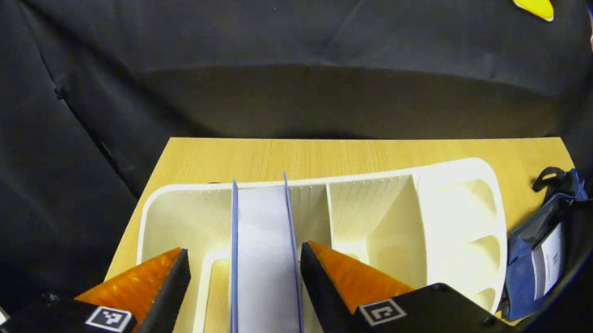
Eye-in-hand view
| estimated depth of pixel (256, 90) (mm) | 411 |
| pixel (446, 191) distance from lens (mm) | 229 |
| pixel (36, 46) camera range (mm) | 258 |
| depth offset pixel (116, 89) relative to pixel (158, 21) (mm) | 116 |
| pixel (421, 92) range from camera (mm) | 396 |
| pixel (137, 65) observed depth (mm) | 352 |
